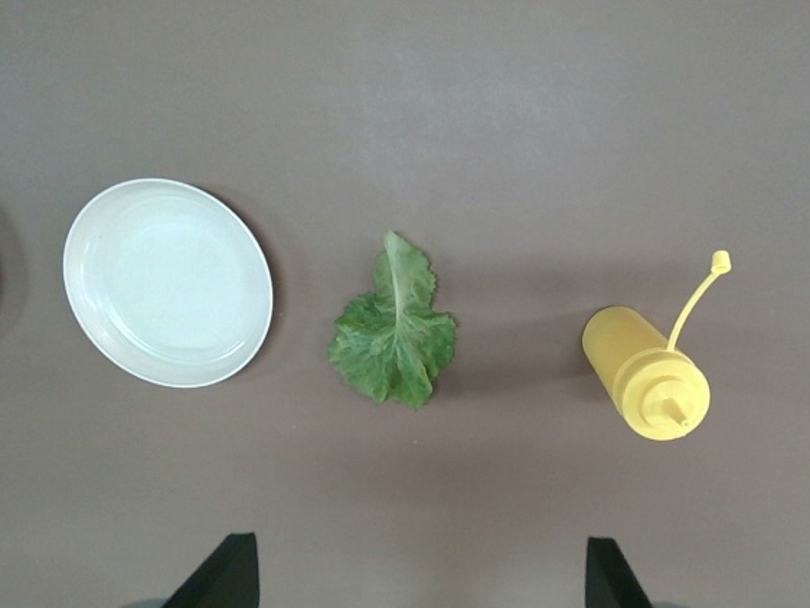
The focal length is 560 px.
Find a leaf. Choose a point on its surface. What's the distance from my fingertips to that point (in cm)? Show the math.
Where the fingertips would meet: pixel (428, 551), depth ≈ 16.4 cm
Leaf: pixel (392, 345), depth ≈ 53.7 cm
Forward = object depth − fingertip depth = 53.7 − 16.4 = 37.3 cm
Right of the fingertips ≈ -5.8 cm
Down from the fingertips ≈ -6.3 cm
Total distance = √(forward² + right² + down²) = √(37.3² + (-5.8)² + (-6.3)²) = 38.3 cm
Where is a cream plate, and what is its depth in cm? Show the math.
Pixel: (167, 281)
Edges: (88, 203), (246, 361)
Size in pixels = √((246 − 88)² + (361 − 203)²) = 223 px
True size ≈ 20.0 cm
Distance = focal length × true size / size in pixels = 560 × 20.0 / 223 = 50.2 cm
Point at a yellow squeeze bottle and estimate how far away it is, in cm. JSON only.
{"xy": [657, 389], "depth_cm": 30.7}
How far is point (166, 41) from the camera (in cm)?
48.2
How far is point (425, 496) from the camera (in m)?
0.599
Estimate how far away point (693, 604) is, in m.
0.626
